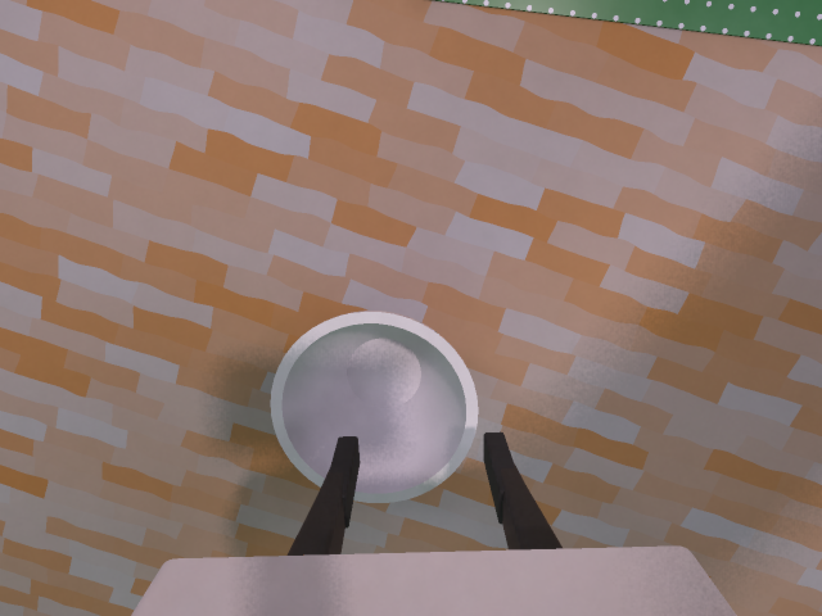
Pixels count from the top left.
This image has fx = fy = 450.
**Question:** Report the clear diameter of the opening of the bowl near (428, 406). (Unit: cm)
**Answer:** around 7.5 centimetres

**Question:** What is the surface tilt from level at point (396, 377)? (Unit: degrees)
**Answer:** around 0 degrees

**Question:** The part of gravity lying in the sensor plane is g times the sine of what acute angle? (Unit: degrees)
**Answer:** around 14 degrees

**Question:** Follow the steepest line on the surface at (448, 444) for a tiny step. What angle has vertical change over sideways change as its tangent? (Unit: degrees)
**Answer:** around 75 degrees

